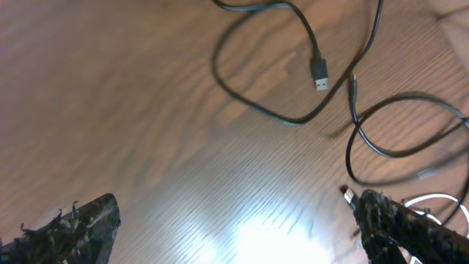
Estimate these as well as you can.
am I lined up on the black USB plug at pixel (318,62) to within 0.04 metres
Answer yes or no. no
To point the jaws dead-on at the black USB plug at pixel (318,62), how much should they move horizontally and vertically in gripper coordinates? 0.095 metres to the right, then 0.030 metres up
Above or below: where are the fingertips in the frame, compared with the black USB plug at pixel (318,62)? below
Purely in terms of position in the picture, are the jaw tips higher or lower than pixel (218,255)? higher
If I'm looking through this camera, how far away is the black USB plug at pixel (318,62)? approximately 0.266 metres
